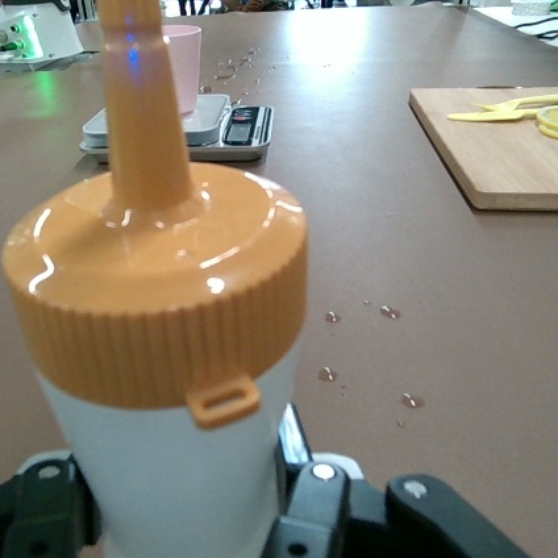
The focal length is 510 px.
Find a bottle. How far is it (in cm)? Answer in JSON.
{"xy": [162, 321], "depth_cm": 8.2}
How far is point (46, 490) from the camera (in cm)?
10.8
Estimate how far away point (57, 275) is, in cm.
8.6
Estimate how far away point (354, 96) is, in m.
0.726
